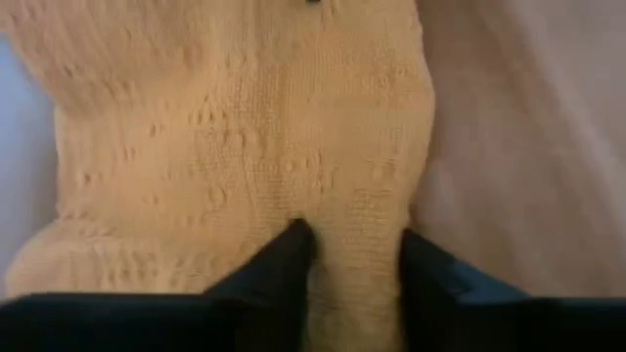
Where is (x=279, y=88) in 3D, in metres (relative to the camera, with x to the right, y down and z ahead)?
(-0.013, -0.032, 0.111)

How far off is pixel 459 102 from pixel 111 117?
0.445 feet

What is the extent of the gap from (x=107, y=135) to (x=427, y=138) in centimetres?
12.7

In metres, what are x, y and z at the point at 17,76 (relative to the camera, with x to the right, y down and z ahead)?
(-0.174, -0.060, 0.183)

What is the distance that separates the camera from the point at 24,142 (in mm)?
173

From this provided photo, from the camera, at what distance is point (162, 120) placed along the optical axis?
0.408 ft

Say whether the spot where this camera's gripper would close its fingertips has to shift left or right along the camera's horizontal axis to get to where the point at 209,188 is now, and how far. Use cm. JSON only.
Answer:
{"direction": "left", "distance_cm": 4.8}

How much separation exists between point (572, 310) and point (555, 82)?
83 mm

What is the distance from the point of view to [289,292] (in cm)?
7.4

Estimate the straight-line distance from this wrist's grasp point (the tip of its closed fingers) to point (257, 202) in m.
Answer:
0.03

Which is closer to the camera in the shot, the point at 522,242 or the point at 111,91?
the point at 522,242

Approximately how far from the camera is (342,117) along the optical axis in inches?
4.03

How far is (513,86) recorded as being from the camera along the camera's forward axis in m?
0.10

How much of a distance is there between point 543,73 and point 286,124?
0.08 metres

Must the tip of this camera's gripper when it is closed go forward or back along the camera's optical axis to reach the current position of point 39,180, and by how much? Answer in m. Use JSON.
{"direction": "forward", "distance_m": 0.059}

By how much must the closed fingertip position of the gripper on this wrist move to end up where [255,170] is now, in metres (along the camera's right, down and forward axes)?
(-0.031, -0.022, 0.001)

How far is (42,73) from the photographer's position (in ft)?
0.41

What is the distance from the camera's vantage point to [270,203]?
109 millimetres

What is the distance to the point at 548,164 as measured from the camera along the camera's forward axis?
0.302ft

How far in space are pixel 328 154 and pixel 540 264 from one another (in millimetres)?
69

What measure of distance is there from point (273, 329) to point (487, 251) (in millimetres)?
69

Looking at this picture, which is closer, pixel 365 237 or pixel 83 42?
pixel 365 237

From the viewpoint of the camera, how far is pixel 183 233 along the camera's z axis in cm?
11.7

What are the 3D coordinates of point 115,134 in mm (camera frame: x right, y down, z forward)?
(-83, -18, 130)

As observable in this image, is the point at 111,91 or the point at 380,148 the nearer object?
the point at 380,148
